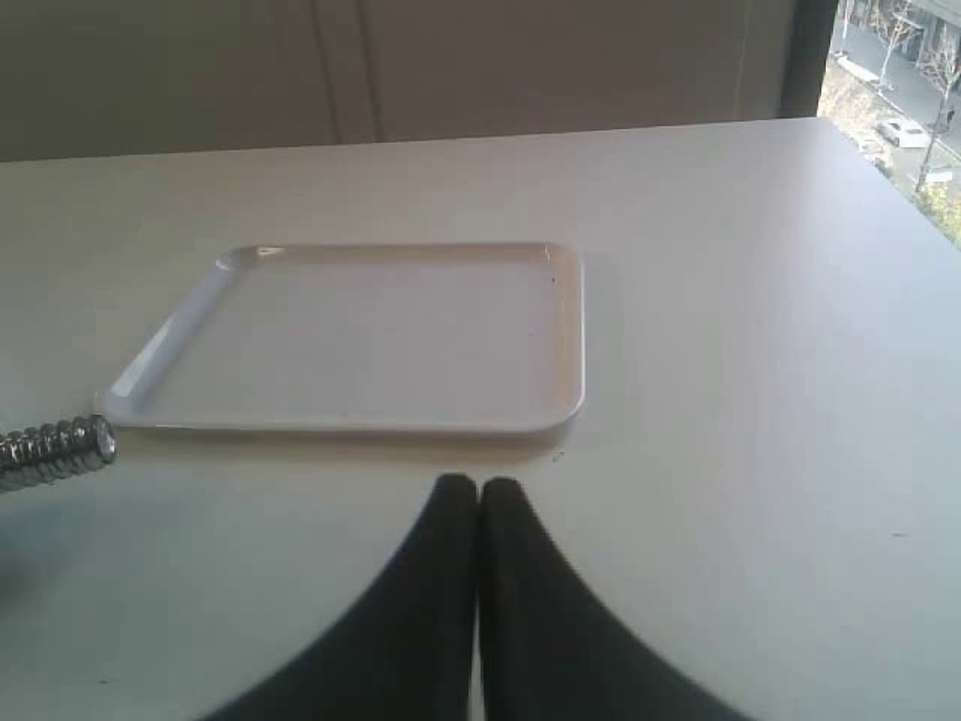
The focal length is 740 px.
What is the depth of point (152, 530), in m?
0.351
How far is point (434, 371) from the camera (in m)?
0.427
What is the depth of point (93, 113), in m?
0.742
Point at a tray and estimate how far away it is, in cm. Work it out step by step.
Location: (359, 338)
Opposite edges: (149, 339), (583, 339)
Apparent size = 583 - 149 = 434 px
True size ≈ 27.0 cm
Distance = focal length * true size / apparent size = 740 * 27.0 / 434 = 46.0 cm
